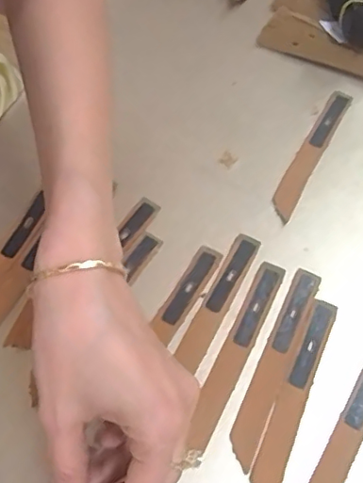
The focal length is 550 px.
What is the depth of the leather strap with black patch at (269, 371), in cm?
32.8
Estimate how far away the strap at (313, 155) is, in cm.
40.6
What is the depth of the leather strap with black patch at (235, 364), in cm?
32.9
